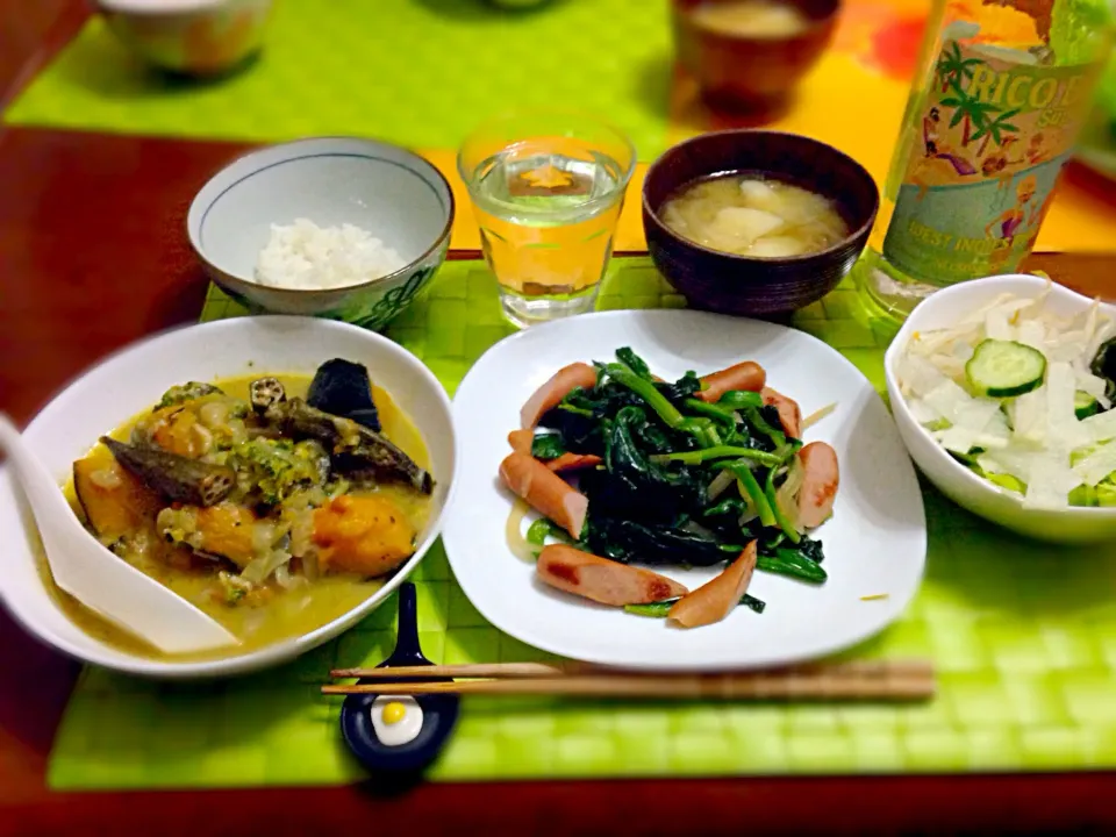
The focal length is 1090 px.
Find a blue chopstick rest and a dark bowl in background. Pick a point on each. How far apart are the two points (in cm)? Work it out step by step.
Blue chopstick rest: at (429, 705), depth ≈ 37.8 cm
Dark bowl in background: at (750, 272), depth ≈ 47.0 cm
Difference across the image ≈ 20.6 cm
Depth difference = 47.0 - 37.8 = 9.2 cm
Straight-line distance = √(difference across the image² + depth difference²) = √(20.6² + 9.2²) = 22.6 cm
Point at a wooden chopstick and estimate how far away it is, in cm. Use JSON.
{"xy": [680, 684], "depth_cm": 38.2}
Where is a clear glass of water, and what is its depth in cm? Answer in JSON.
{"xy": [548, 206], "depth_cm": 50.8}
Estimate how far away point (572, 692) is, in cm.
37.8
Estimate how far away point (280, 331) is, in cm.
47.7
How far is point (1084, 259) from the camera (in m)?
0.538
